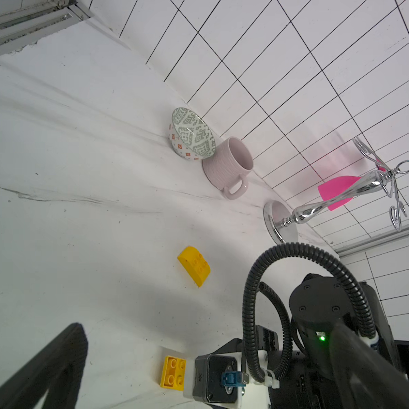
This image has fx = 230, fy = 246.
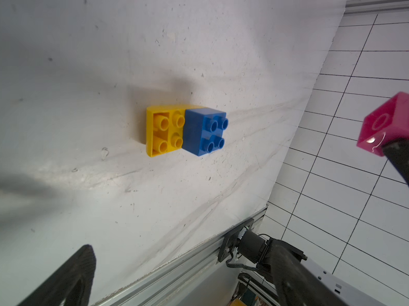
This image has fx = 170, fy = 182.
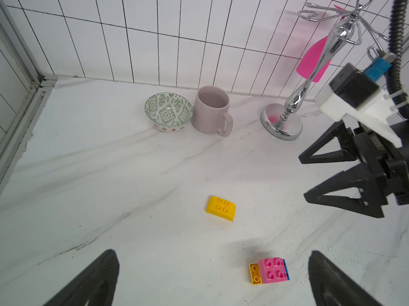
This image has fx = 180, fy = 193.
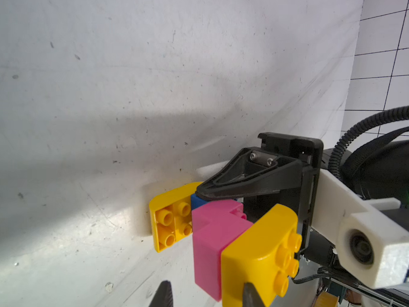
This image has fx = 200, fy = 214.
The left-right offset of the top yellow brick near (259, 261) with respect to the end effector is 0.8 inches to the right.
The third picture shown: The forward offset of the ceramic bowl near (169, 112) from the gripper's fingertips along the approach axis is 16.9 inches.
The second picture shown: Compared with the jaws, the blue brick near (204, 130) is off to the right.
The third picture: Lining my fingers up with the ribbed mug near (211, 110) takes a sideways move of 0.3 inches to the left.
